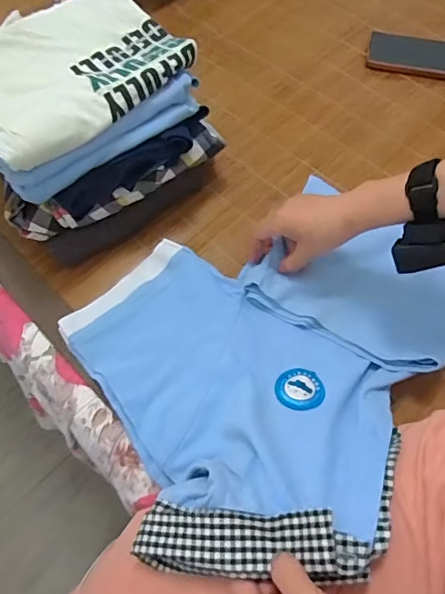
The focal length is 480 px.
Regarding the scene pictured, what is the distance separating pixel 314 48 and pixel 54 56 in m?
0.418

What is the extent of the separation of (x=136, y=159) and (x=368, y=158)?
320 millimetres

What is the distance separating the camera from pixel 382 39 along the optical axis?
741 mm

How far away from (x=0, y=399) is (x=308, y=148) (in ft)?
2.586

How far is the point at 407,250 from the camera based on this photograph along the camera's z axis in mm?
429

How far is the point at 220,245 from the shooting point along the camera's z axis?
60.5cm

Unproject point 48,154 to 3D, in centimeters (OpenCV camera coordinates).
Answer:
(-16.6, -13.6, 45.2)

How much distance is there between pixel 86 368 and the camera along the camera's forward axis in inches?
20.13

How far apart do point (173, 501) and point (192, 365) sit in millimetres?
138

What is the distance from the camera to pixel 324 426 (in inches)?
17.61

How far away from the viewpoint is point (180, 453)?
465mm

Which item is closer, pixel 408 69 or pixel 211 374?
pixel 211 374

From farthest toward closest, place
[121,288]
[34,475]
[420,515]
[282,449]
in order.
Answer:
[34,475] → [121,288] → [282,449] → [420,515]

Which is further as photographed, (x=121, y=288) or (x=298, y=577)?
(x=121, y=288)

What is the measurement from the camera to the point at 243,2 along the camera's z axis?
0.803 meters

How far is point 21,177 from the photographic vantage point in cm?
46.5

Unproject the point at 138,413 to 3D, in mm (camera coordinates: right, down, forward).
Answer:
(-83, 114, 481)

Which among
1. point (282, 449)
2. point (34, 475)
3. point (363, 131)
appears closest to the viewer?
point (282, 449)

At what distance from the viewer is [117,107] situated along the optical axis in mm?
480

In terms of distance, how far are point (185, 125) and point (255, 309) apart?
0.727 feet

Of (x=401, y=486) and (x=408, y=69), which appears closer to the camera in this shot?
(x=401, y=486)

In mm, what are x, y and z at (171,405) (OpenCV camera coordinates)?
(-50, 106, 482)

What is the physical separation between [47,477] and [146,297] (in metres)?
0.599
